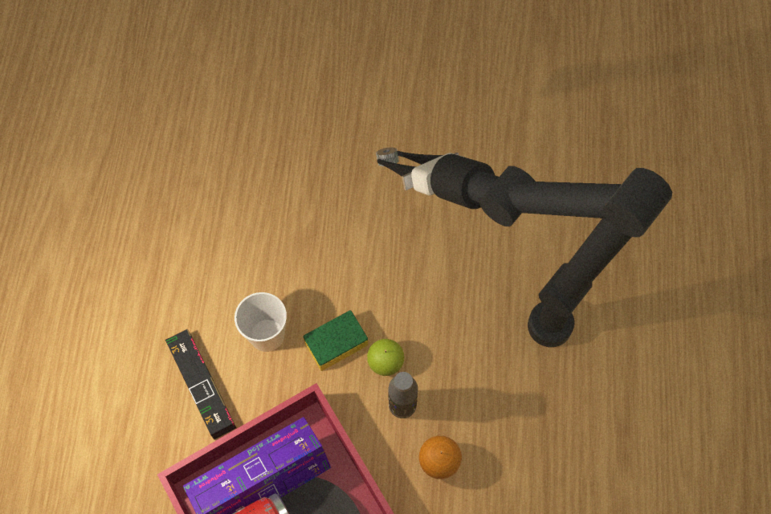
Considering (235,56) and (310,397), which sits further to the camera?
(235,56)

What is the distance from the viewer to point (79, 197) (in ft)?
6.381

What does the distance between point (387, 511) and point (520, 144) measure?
0.765 metres

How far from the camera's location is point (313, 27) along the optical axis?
2.093m

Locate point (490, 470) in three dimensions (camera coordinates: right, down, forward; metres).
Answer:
(0.179, 0.365, 1.736)

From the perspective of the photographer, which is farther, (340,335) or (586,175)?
(586,175)

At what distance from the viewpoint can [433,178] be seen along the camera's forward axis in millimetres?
1579

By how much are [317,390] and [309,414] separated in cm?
7.7

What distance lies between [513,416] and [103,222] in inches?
33.30

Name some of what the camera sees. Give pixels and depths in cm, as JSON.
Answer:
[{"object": "sponge", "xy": [336, 340], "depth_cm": 179.0}, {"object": "bottle", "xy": [402, 395], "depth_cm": 166.0}]

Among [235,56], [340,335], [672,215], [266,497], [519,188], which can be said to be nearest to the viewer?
[519,188]

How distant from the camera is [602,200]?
4.338 ft

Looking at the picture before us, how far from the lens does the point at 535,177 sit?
195.4cm

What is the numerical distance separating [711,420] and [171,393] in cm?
94.7

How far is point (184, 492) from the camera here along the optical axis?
1722mm

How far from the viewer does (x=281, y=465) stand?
1.643 meters

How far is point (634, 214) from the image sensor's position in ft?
4.158

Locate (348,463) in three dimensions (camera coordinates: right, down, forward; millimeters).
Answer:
(-64, 354, 1739)
